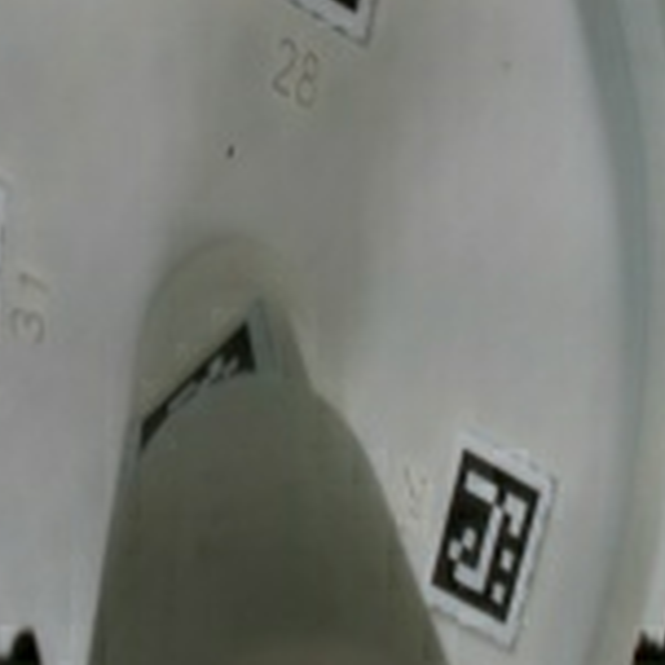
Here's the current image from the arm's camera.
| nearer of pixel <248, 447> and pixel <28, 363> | pixel <248, 447> |
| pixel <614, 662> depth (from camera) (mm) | 169 |
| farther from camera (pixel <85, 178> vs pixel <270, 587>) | pixel <85, 178> |
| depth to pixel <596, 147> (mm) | 156 |
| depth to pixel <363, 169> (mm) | 148 |
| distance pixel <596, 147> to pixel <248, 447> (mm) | 106 |
